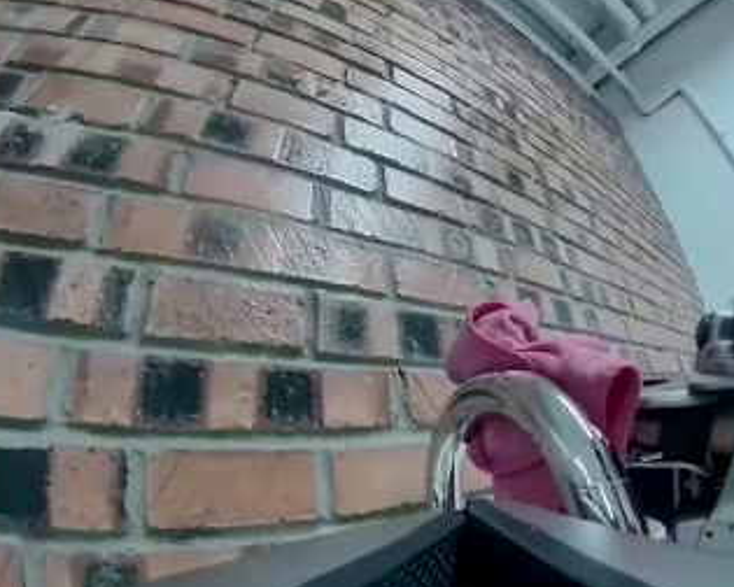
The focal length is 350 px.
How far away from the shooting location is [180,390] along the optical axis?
0.225m

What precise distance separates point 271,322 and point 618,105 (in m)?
2.211

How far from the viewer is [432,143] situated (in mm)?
478

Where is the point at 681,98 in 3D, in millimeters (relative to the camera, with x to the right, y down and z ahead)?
(1464, -1044, 1199)

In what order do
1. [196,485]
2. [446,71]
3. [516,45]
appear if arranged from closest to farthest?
[196,485], [446,71], [516,45]

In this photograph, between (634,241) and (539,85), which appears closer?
(634,241)

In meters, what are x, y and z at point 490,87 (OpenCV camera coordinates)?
(0.248, -0.465, 0.697)

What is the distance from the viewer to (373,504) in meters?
0.238

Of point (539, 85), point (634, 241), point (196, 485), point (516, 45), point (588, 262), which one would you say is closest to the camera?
point (196, 485)

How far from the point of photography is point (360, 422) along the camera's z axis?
0.265 metres

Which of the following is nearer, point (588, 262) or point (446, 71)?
point (588, 262)

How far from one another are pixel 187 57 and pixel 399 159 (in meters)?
0.267

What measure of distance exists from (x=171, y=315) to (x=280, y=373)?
0.087 meters

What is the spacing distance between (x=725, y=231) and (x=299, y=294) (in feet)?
5.380

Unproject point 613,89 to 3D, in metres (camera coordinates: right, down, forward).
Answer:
(1.338, -1.249, 1.585)

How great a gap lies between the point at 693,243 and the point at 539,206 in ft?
3.904

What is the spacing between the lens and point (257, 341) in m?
0.262

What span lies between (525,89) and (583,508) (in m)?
1.037

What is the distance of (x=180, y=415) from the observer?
218mm

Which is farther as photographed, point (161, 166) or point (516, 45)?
point (516, 45)

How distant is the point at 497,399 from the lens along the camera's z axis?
0.134 metres

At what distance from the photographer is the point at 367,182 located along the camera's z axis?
384 millimetres

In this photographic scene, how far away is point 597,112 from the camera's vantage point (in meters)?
1.279
